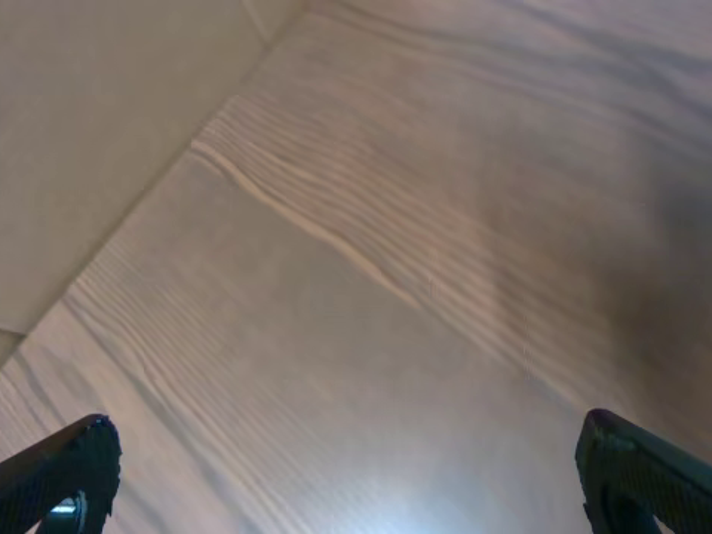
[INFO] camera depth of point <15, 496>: 0.07 meters
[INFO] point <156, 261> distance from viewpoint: 0.43 meters
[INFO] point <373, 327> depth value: 0.36 meters
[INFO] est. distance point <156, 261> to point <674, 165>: 0.42 meters
